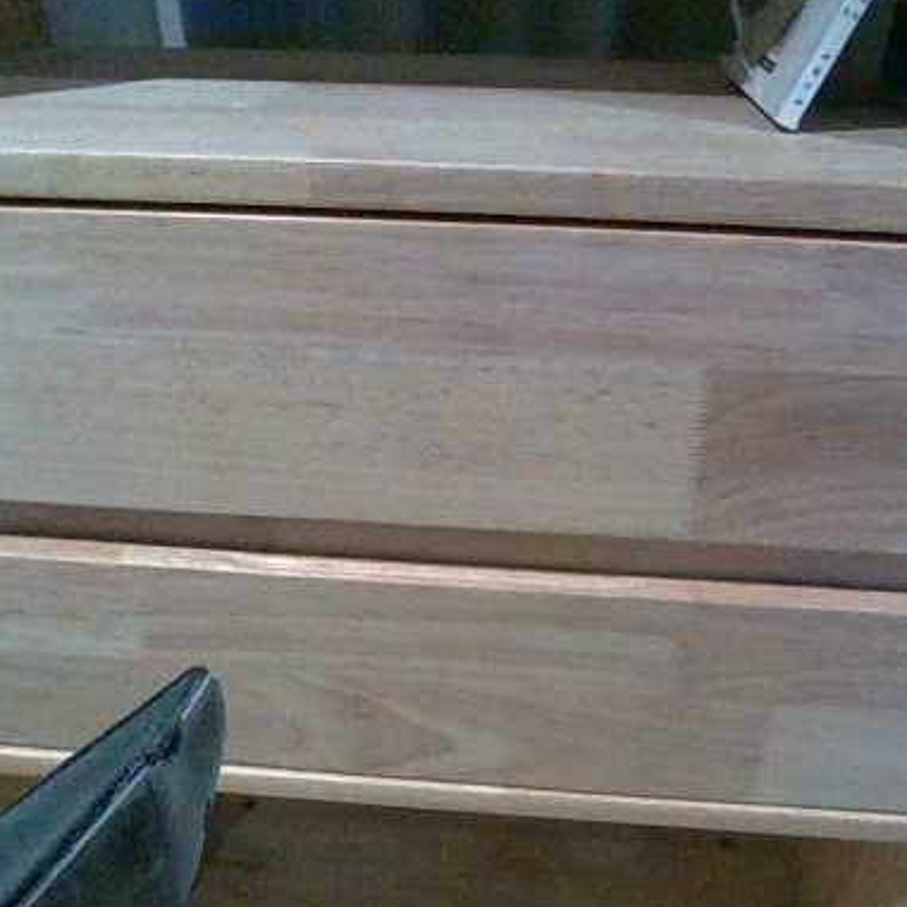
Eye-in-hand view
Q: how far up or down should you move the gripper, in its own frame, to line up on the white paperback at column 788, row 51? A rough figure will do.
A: 4 cm up
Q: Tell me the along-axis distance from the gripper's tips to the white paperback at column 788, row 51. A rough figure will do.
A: 39 cm
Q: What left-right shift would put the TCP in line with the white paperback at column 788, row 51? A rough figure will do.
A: 11 cm to the right
